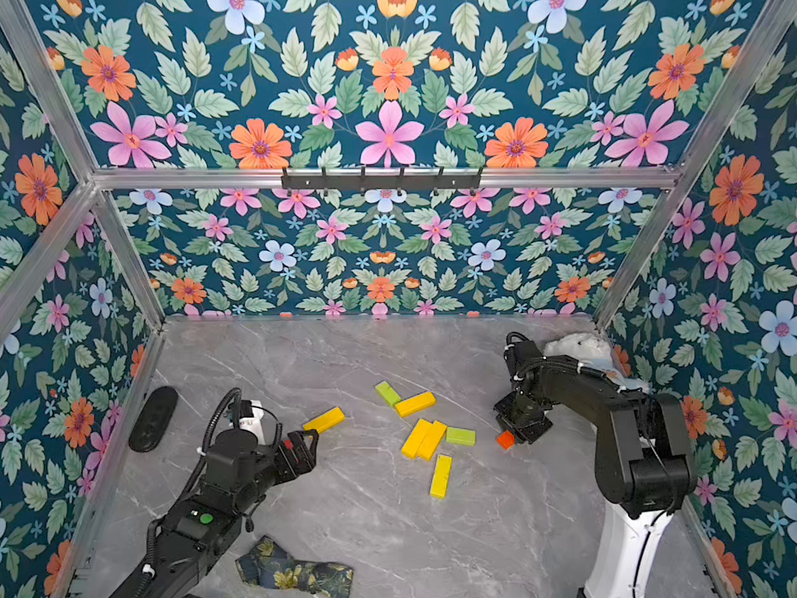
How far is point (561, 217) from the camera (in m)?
1.04
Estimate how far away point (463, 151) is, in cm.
92.2
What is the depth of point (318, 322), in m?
1.23
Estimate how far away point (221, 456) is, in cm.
59.9
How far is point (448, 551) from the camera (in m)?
0.86
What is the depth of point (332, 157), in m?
0.93
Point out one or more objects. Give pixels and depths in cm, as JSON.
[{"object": "black hook rail", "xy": [324, 181], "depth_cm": 93.5}, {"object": "yellow block", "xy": [423, 401], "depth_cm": 105.4}, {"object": "black oval pad", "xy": [158, 405], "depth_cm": 101.4}, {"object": "dark floral cloth", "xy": [267, 563], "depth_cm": 80.6}]
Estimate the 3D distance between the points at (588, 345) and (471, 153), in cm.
49.1
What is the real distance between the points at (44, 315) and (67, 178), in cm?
27.9
